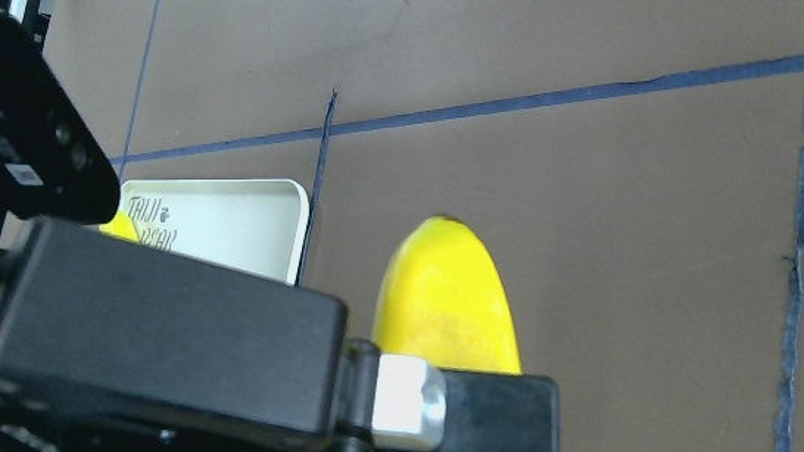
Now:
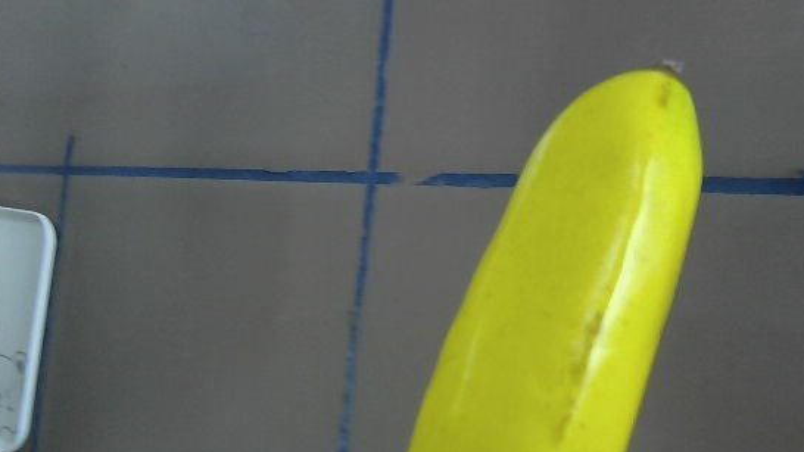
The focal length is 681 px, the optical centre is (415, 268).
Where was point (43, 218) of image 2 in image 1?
[298, 186]
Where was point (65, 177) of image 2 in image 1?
[324, 139]
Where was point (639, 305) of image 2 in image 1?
out of view
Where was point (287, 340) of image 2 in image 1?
[666, 307]
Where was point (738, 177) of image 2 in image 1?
out of view
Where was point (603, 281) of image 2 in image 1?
out of view
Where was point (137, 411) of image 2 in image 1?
hidden
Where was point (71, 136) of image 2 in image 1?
[334, 92]
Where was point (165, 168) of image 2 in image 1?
[462, 106]
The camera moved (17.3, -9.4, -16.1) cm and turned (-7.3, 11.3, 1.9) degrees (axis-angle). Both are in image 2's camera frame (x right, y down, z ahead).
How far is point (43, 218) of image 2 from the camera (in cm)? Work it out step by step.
In image 1: (298, 186)
Lens distortion: small
Corrected for the turn = (298, 186) rotated by (7.3, -11.3, -1.9) degrees = (143, 95)
Shift in y = 95 - 218 = -123 px
Pixels from centre = 95 - 268 = -173 px
Depth = (focal length * move down - pixels from centre * move ahead) / shift = (681 * (-9.4) - (-173) * (-16.1)) / (-123) = (-6401.4 - 2785.3) / (-123) = -9186.7 / (-123) = 74.7 cm
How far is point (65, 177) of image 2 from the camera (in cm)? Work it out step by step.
In image 1: (324, 139)
Lens distortion: small
Corrected for the turn = (324, 139) rotated by (7.3, -11.3, -1.9) degrees = (170, 43)
Shift in y = 43 - 177 = -134 px
Pixels from centre = 43 - 268 = -225 px
Depth = (focal length * move down - pixels from centre * move ahead) / shift = (681 * (-9.4) - (-225) * (-16.1)) / (-134) = (-6401.4 - 3622.5) / (-134) = -10023.9 / (-134) = 74.8 cm
